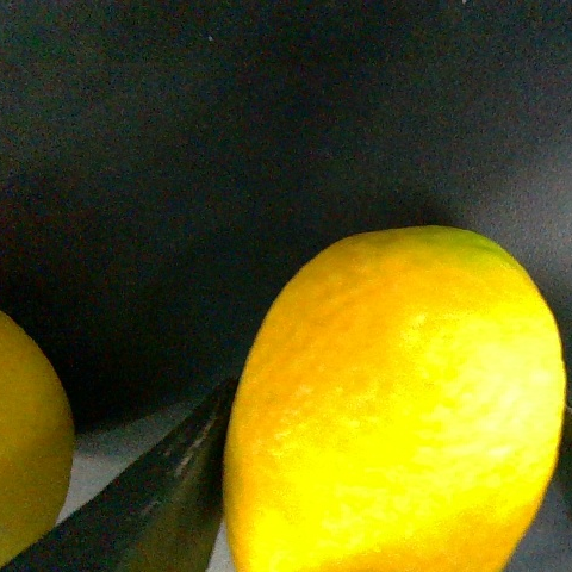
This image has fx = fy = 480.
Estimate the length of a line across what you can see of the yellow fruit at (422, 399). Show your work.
True size ≈ 5.3 cm
Endpoints: (235, 399), (564, 399)
Size in pixels = 564 − 235 = 329 px
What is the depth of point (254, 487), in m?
0.072
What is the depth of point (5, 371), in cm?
10.4
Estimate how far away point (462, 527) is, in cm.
6.8
